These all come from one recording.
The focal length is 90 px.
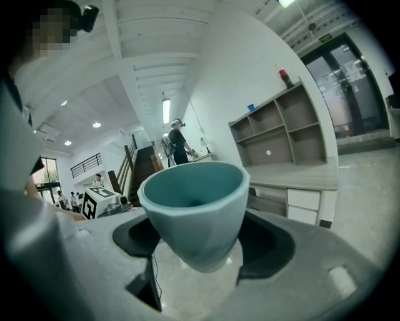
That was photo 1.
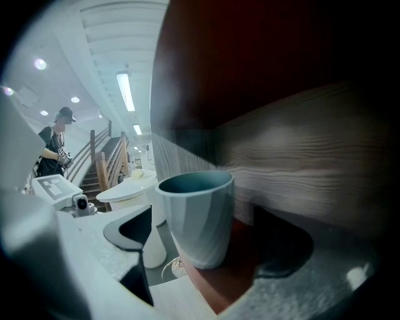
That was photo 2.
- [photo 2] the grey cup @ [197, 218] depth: 6 cm
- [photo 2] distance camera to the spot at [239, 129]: 15 cm
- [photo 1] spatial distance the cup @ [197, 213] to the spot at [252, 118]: 108 cm
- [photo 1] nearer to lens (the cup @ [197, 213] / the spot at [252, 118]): The cup @ [197, 213]
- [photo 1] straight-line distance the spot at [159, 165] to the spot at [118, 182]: 154 cm
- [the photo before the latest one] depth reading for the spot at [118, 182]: 244 cm
